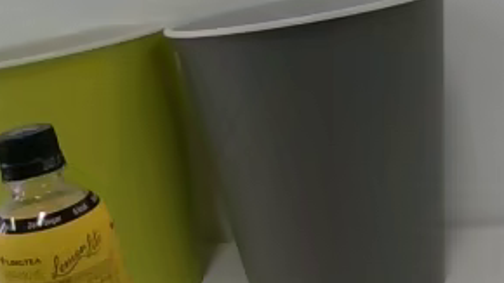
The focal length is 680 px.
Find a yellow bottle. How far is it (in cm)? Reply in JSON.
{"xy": [59, 269], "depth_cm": 32.8}
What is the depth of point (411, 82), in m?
0.437
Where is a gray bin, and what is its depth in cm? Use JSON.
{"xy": [329, 146], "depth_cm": 43.6}
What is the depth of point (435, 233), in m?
0.499
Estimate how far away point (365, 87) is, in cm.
42.3
